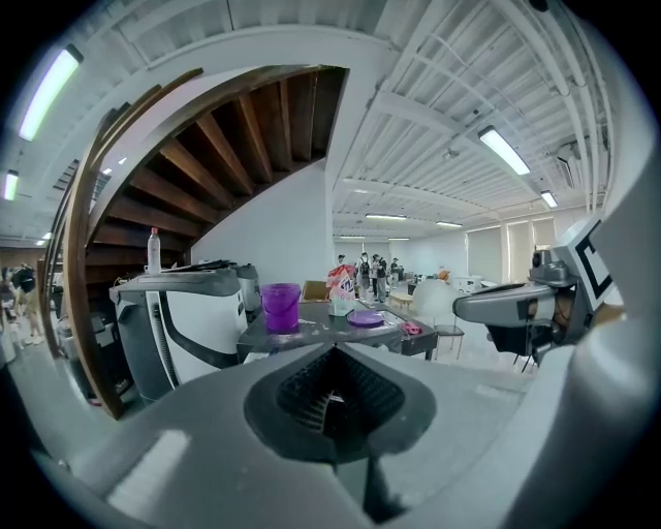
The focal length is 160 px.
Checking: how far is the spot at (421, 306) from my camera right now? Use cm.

Approximately 17.5 centimetres

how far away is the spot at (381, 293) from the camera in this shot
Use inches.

Approximately 180.2 inches

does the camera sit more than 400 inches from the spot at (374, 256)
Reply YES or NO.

NO

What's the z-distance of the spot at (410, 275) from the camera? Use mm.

Approximately 5049 millimetres

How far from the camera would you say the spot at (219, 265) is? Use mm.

Approximately 735 millimetres

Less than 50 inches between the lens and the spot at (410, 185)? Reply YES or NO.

NO

